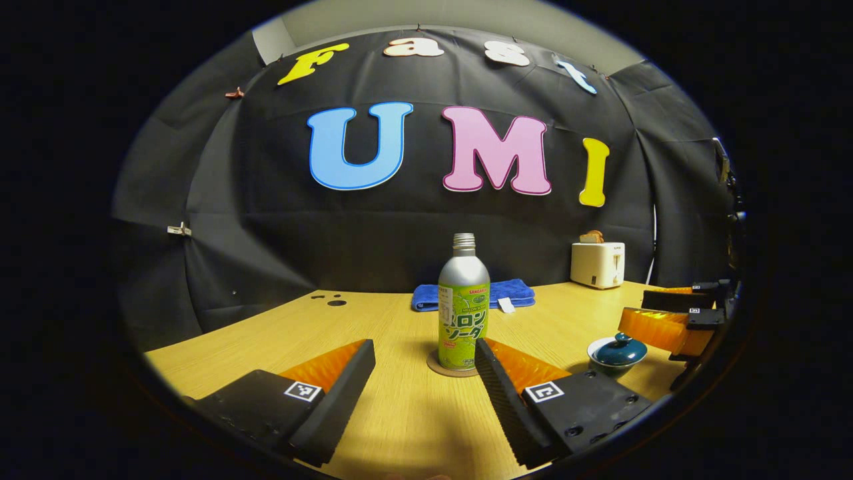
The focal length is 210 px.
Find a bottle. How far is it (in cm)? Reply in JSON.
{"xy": [463, 279], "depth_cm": 23.0}
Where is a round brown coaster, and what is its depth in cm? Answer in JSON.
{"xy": [434, 364], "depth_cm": 26.0}
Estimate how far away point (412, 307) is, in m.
0.53
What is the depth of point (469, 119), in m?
0.53
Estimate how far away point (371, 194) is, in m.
0.57
